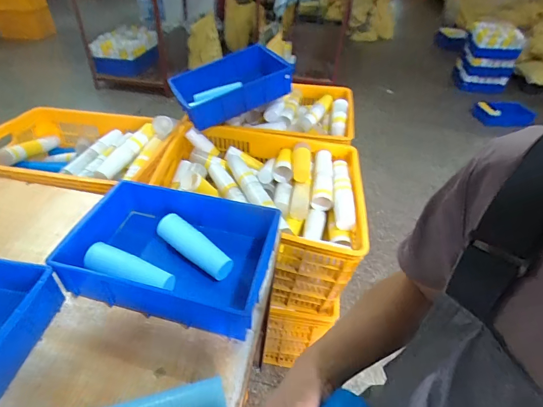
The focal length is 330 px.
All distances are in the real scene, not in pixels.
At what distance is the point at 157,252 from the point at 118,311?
5.93 inches

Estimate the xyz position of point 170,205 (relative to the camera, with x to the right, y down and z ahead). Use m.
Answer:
(-0.244, 0.005, 0.778)

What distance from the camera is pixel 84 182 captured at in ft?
2.90

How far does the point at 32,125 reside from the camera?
1174 millimetres

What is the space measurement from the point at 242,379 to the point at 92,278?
332 millimetres

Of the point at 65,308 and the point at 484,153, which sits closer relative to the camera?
the point at 484,153

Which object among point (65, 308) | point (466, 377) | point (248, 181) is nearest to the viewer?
point (466, 377)

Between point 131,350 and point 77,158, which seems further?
point 77,158

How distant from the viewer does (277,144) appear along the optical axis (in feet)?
3.87

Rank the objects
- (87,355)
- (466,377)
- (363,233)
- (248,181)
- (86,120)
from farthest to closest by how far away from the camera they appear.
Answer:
(86,120) → (248,181) → (363,233) → (87,355) → (466,377)

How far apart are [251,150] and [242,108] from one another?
0.22m

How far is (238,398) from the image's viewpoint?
0.54 m

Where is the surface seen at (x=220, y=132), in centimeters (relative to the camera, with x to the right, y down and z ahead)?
(-18.2, -25.3, 116.3)

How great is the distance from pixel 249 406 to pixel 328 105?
1.17 metres

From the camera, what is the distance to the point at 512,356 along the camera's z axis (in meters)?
0.20

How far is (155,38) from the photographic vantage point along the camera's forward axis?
2.45 metres

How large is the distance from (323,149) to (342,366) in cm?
87.2

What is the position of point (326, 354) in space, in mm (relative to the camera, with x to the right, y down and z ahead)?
(61, 171, 382)

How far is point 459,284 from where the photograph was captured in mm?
247

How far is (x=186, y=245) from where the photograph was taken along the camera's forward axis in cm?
71.5

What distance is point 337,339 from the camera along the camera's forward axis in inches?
15.62

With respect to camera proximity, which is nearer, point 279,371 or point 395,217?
point 279,371

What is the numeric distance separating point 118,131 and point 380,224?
4.725 feet
